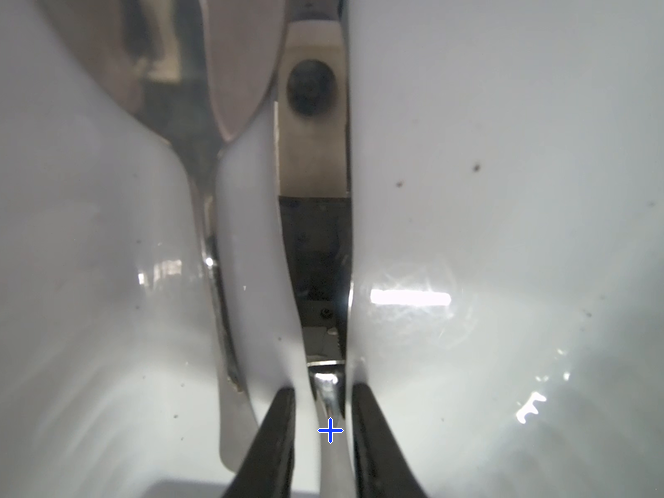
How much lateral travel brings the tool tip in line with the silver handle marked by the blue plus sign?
0.6 centimeters right
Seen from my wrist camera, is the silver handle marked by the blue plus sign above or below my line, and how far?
1.6 centimeters down
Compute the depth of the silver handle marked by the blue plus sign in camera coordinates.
10.3 centimeters
